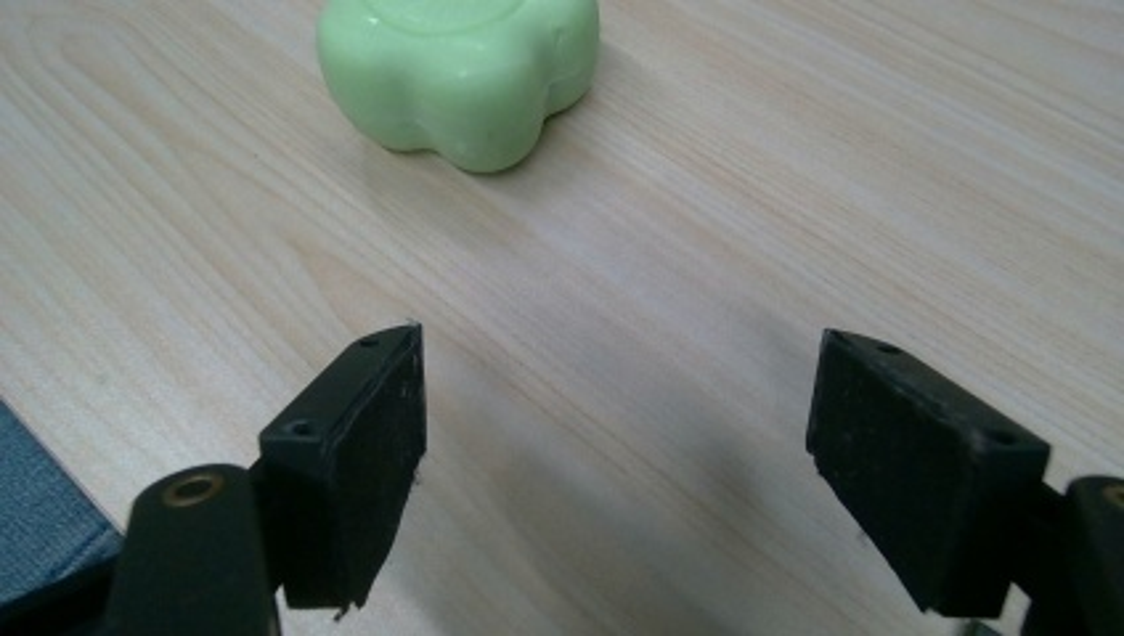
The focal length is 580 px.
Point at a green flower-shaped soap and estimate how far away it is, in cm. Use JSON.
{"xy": [451, 72], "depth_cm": 11.9}
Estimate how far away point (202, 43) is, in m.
0.167
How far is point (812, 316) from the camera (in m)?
0.135
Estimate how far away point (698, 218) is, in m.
0.144
